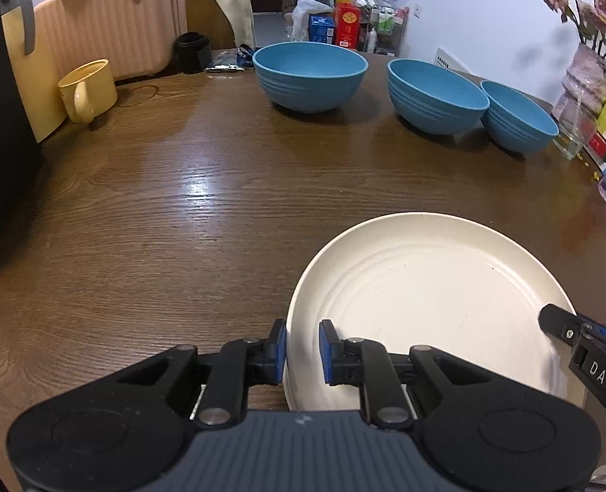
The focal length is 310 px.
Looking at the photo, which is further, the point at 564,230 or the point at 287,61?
the point at 287,61

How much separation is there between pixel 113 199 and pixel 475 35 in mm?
1441

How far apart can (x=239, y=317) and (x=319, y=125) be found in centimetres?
26.1

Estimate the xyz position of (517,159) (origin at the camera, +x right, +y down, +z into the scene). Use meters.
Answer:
(0.332, -0.138, 0.376)

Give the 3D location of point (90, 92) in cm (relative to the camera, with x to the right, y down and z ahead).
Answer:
(-32.8, -23.8, 34.2)

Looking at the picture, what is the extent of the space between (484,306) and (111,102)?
568 mm

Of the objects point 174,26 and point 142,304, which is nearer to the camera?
point 142,304

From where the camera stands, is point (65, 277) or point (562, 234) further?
point (562, 234)

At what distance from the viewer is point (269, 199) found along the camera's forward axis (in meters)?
0.29

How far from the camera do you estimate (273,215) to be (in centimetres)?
27.5

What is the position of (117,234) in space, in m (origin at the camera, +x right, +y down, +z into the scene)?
(-0.177, -0.012, 0.253)

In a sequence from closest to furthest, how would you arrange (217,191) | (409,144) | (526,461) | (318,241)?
(526,461) → (318,241) → (217,191) → (409,144)

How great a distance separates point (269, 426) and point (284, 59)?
0.45 metres

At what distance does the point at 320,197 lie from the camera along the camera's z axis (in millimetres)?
292

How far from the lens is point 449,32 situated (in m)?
1.11

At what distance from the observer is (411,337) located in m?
0.18

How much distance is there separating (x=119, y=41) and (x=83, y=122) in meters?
0.16

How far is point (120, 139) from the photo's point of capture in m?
0.34

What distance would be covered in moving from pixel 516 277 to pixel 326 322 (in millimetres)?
164

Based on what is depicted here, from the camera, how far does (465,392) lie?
0.06 metres

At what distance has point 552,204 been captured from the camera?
324 millimetres

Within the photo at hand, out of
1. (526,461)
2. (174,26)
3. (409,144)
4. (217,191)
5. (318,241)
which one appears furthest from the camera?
(174,26)

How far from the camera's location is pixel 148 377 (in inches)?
2.97
